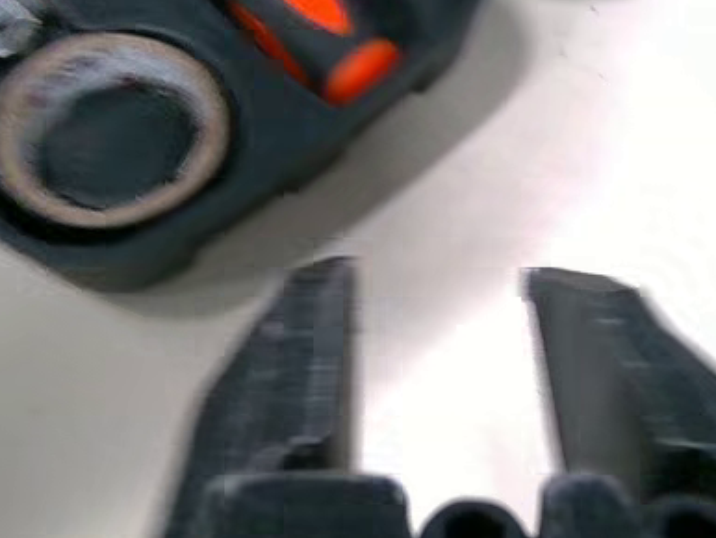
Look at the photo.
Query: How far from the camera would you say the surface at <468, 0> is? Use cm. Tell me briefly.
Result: 19 cm from the camera.
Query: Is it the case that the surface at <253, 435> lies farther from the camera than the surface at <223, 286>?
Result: no
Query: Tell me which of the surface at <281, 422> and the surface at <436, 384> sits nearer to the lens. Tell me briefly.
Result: Going with the surface at <281, 422>.
